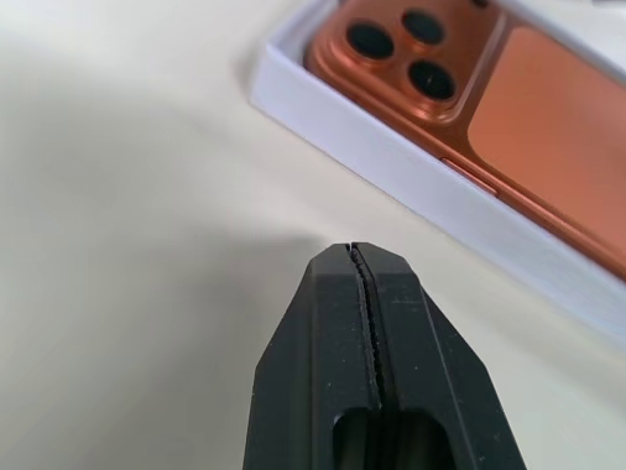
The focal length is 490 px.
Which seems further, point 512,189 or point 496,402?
point 512,189

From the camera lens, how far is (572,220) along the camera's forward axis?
0.128 m

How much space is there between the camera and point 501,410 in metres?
0.060

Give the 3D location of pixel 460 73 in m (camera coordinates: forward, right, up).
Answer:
(0.139, 0.043, 0.047)

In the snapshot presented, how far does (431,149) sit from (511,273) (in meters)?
0.045

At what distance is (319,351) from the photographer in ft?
0.205

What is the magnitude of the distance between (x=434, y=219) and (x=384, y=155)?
0.025 meters

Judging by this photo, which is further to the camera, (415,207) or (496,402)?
(415,207)

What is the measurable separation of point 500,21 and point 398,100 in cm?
6.7

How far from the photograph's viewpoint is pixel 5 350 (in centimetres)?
9.1

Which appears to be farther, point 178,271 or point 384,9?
point 384,9

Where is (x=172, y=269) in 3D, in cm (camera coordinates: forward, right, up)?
(10.8, -3.1, -0.7)

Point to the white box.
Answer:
(282, 90)

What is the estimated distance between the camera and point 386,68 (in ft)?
0.420

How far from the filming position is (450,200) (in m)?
0.132

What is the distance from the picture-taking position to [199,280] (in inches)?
4.27

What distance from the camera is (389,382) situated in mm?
60
